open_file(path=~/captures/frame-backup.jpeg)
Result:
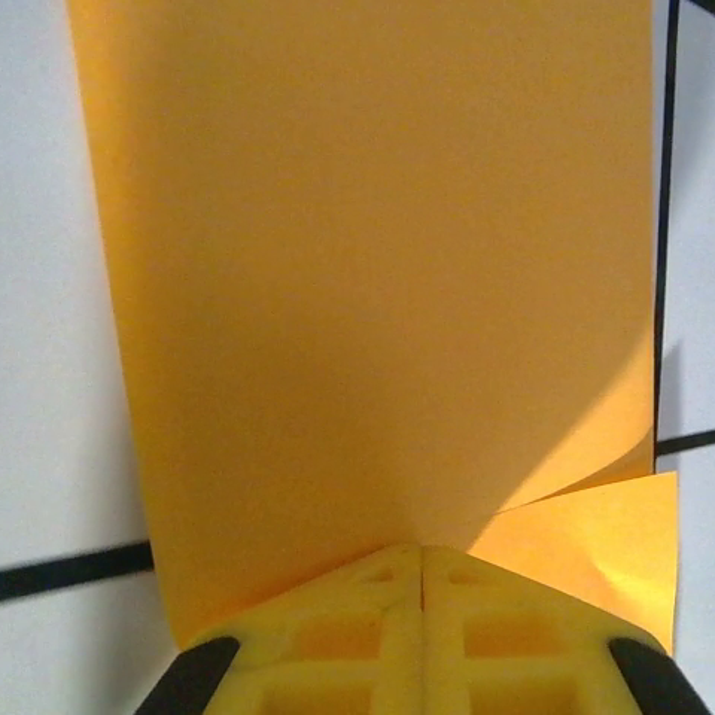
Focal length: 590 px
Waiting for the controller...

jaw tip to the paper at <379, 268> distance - 4.9cm
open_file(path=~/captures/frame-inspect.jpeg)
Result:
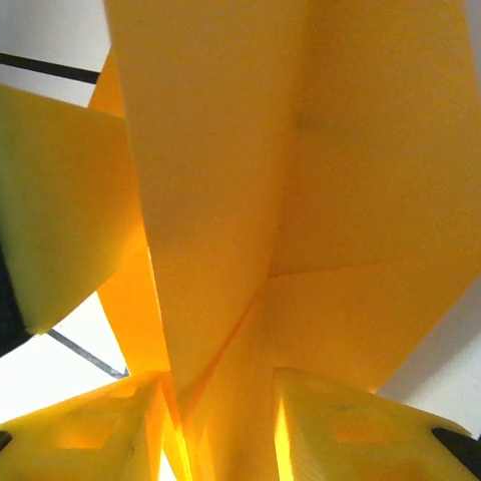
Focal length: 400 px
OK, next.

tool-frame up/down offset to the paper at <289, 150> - 5.0cm up
